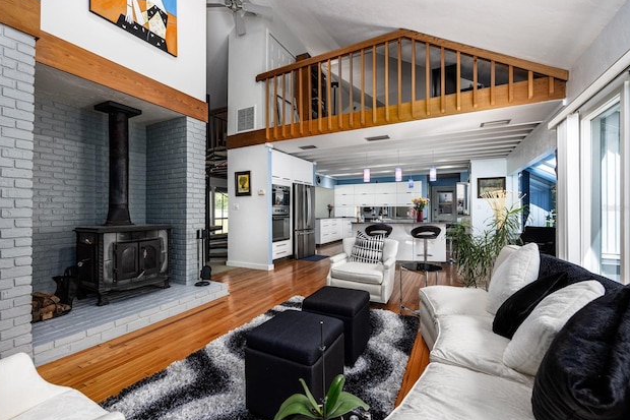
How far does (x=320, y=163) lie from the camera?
7784 mm

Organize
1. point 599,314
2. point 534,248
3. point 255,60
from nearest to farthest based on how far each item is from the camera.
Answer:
point 599,314 → point 534,248 → point 255,60

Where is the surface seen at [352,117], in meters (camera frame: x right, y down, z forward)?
(0.60, -1.50, 4.32)

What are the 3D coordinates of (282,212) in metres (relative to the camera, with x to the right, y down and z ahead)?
(-0.68, 0.04, 5.72)

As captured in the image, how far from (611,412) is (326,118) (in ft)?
14.3

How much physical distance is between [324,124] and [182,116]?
7.11 feet

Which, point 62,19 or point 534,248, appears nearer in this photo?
point 534,248

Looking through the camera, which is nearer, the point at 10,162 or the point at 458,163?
the point at 10,162

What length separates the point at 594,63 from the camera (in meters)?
2.35

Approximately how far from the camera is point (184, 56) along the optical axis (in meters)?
3.54

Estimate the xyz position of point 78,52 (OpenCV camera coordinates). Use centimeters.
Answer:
(-223, -149, 251)

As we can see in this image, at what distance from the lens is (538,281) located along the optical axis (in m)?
1.52

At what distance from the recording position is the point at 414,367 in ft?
6.32

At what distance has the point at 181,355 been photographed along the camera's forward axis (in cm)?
213

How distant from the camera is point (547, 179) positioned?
18.1 ft

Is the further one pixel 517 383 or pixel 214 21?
pixel 214 21

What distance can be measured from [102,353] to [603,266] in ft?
15.2

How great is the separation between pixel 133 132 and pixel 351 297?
3.86 m

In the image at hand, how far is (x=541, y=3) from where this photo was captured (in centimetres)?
219

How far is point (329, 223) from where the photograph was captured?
8686mm

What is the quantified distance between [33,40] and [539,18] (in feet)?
13.8

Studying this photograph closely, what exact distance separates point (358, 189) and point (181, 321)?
322 inches

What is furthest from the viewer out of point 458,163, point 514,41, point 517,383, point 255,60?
point 458,163
